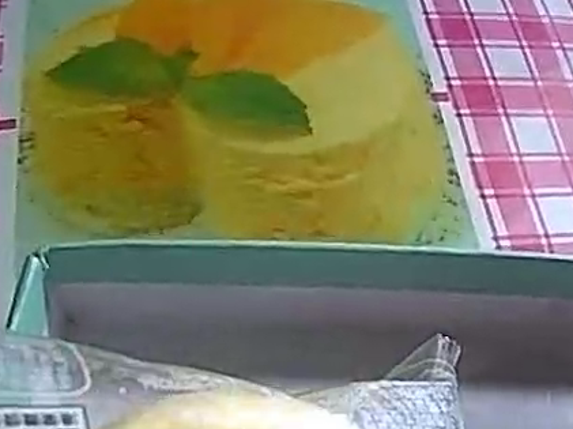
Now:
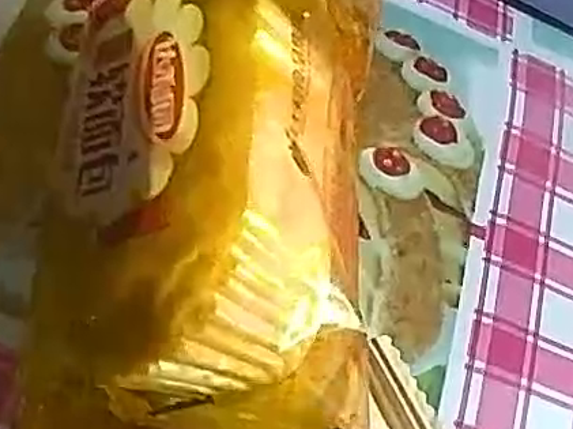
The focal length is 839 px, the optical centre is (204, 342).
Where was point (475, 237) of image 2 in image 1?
out of view
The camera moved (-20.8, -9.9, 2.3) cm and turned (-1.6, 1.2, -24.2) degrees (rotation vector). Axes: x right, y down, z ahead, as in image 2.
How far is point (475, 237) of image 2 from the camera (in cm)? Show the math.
In image 1: out of view, so can't triangulate
Depth ≈ 18.0 cm
